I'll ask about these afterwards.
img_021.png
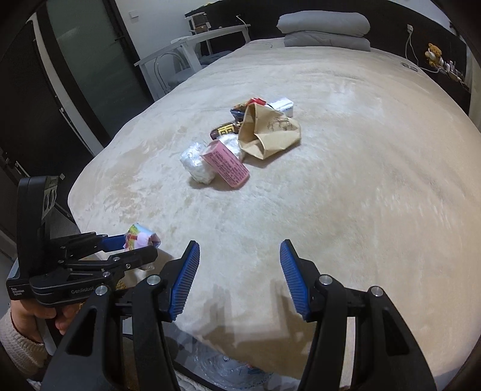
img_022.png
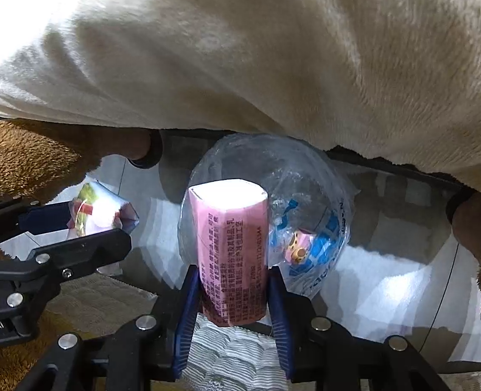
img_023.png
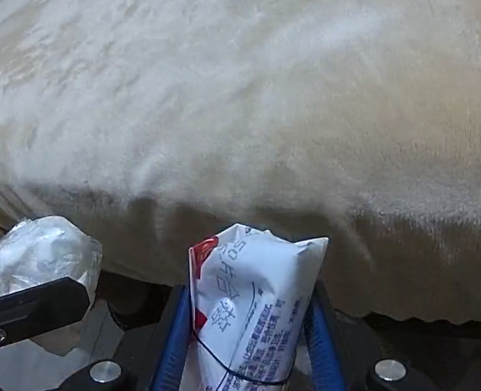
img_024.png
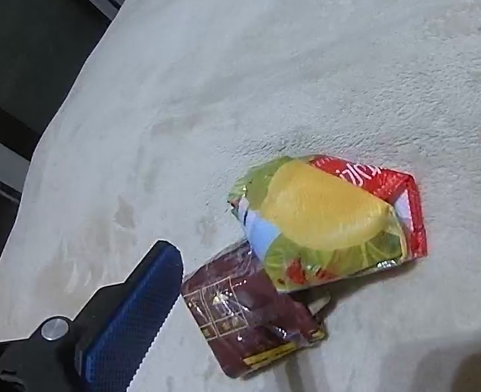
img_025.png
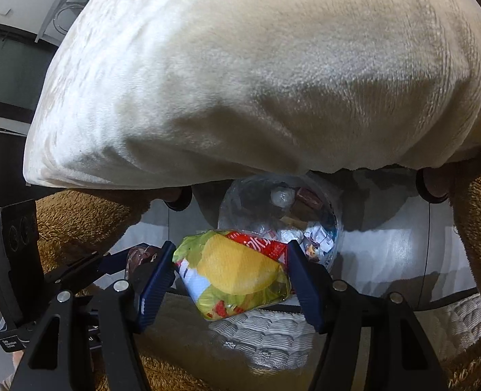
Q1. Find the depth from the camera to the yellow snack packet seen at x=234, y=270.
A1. 0.103 meters.

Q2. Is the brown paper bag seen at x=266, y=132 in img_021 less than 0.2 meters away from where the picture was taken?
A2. No.

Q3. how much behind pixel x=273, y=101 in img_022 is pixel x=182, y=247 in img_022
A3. 0.282 meters.

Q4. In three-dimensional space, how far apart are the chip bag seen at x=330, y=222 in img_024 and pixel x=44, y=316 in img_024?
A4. 0.334 meters.

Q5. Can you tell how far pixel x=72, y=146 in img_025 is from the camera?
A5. 0.146 meters.

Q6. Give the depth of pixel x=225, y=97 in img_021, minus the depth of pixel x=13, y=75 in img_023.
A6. 0.095 meters.

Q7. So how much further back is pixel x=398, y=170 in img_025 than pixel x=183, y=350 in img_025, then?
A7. 0.133 meters.

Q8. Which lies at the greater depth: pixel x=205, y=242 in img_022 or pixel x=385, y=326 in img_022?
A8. Pixel x=385, y=326 in img_022.

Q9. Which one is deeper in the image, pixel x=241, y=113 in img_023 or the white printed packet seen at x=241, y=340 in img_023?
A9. Pixel x=241, y=113 in img_023.

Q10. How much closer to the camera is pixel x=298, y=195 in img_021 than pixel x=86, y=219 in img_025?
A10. 0.076 meters.

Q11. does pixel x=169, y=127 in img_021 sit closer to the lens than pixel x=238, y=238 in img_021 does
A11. No.

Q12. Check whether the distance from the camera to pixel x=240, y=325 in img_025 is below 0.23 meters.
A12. No.

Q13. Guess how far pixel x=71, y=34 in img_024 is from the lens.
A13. 1.333 meters.

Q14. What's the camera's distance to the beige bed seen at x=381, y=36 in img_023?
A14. 0.191 meters.

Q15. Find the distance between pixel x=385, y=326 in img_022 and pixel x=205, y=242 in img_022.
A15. 0.479 meters.

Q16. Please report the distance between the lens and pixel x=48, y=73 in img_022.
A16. 0.110 meters.

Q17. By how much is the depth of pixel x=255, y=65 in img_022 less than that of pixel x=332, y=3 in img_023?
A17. 0.136 meters.

